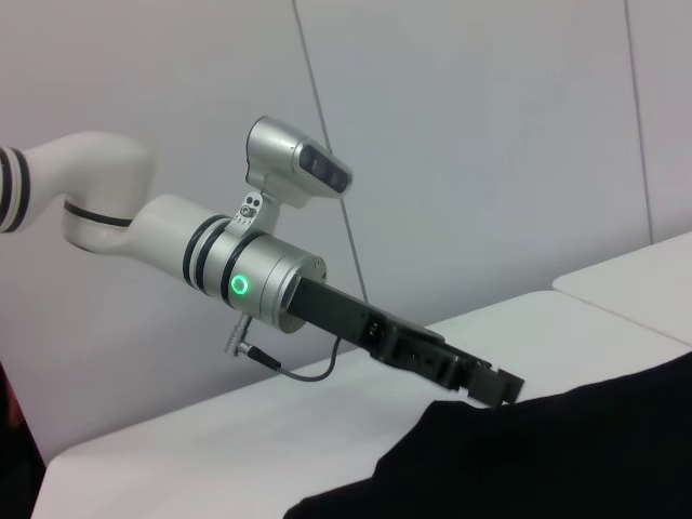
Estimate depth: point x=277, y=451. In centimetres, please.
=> Approximately 59.9 centimetres.
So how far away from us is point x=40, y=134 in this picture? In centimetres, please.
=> Point x=40, y=134 sits about 68.7 centimetres away.
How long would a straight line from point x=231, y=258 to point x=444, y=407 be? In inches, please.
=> Somewhere around 9.3 inches.
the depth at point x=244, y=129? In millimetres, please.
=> It's roughly 737 millimetres from the lens.
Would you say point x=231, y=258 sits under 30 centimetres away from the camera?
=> No.
